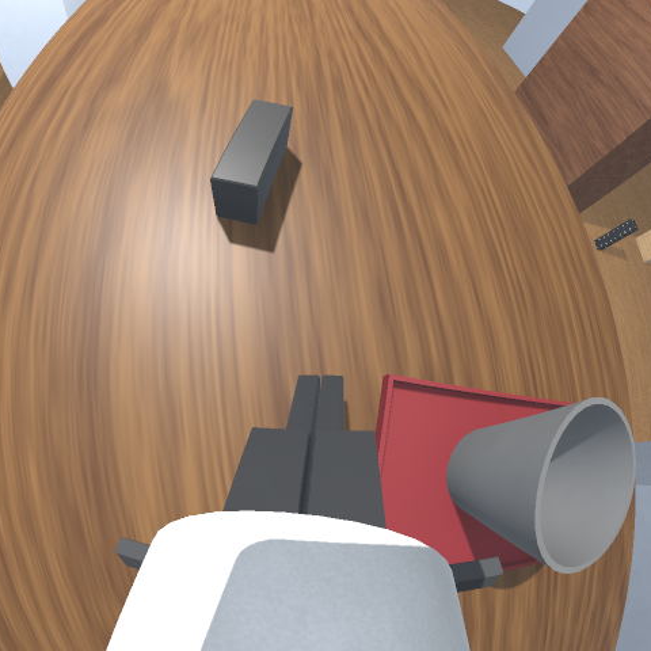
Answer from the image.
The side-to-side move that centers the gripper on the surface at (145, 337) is 9.7 centimetres left.
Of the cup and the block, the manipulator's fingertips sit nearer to the block.
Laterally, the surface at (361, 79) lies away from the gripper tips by 2.8 centimetres right.
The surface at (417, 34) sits 44.9 centimetres from the gripper's fingertips.
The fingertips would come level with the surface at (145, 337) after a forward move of 0.7 centimetres.
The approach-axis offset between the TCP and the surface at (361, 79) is 18.0 centimetres.
